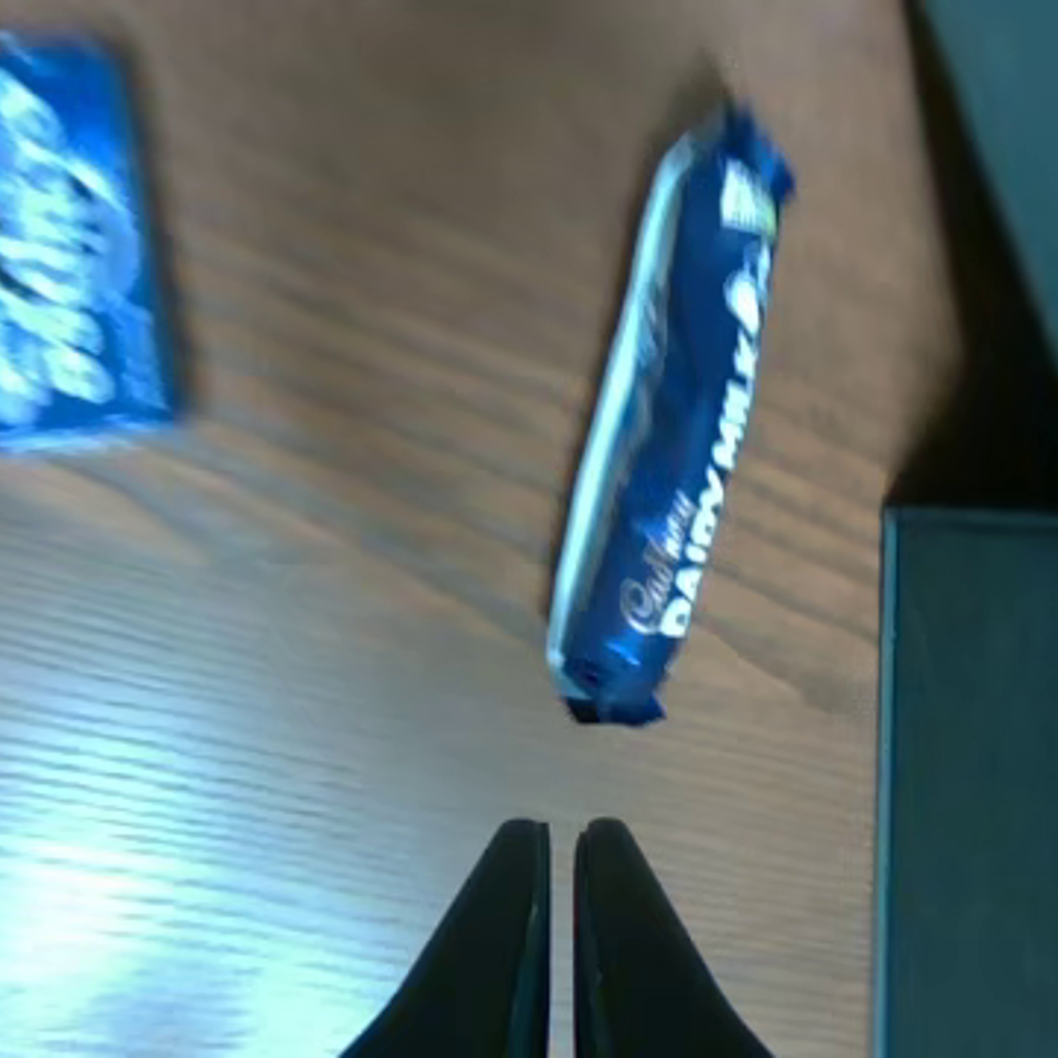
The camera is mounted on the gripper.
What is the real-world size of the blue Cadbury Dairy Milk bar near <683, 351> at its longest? Around 14.8 centimeters, longest side.
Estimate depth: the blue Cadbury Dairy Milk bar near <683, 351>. Looks like 22.5 centimeters.
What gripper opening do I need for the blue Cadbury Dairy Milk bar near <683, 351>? Roughly 3.7 centimeters.
